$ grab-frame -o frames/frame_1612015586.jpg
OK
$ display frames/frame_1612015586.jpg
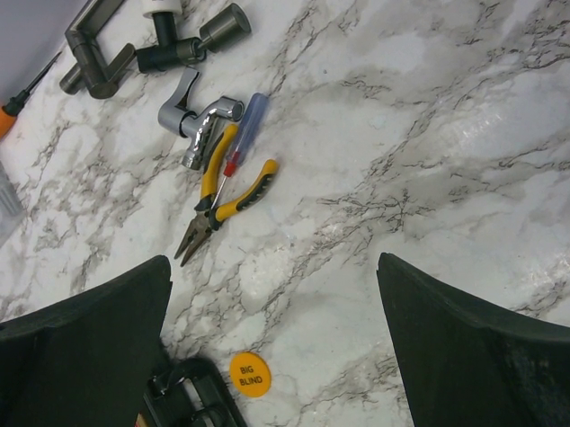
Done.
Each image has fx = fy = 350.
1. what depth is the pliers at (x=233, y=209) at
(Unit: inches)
13.5 inches.
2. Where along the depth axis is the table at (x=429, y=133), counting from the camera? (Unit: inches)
10.9 inches.
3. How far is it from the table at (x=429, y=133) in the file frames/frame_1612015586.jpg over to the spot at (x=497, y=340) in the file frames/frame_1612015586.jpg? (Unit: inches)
9.6 inches.
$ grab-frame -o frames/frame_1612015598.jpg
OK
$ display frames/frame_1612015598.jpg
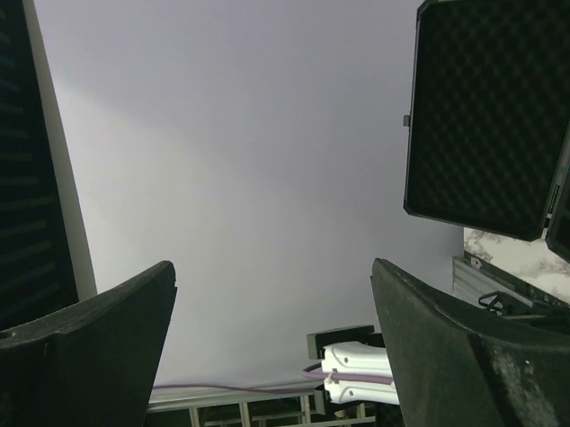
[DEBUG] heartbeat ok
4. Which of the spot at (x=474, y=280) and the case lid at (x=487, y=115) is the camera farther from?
The spot at (x=474, y=280).
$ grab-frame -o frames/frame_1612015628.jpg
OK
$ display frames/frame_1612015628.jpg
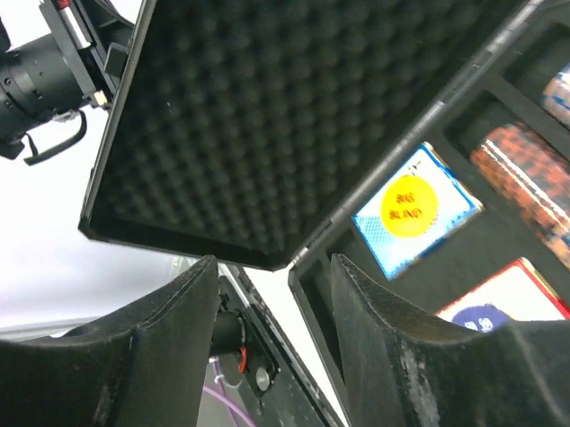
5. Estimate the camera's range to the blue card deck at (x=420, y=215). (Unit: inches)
10.4 inches.
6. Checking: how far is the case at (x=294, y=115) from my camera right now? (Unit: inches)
11.3 inches.
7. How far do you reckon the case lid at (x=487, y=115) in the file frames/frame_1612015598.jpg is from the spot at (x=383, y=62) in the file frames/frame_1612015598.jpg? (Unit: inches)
14.6 inches.
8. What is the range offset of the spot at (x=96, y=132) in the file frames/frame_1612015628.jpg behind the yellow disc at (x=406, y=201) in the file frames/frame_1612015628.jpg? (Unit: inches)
11.4 inches.
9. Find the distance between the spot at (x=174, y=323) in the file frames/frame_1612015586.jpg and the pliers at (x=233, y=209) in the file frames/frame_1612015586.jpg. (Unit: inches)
6.6 inches.
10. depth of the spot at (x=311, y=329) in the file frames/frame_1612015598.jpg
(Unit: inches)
35.9 inches.
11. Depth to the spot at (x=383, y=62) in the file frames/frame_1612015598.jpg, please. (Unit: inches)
31.9 inches.
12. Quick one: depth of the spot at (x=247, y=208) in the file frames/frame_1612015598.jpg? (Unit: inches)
33.7 inches.
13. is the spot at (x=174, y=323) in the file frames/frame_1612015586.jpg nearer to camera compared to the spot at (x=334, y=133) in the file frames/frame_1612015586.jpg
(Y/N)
N.
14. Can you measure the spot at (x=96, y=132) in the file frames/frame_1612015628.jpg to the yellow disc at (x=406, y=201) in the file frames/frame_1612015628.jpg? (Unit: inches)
20.0 inches.
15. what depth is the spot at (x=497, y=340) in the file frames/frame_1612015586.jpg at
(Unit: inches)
2.5 inches.
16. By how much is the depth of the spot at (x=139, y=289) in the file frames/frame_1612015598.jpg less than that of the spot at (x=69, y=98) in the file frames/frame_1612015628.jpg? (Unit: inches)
6.8 inches.
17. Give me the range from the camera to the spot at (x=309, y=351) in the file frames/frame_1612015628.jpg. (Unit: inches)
17.2 inches.
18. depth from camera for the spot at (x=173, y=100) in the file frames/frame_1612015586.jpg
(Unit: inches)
14.0 inches.
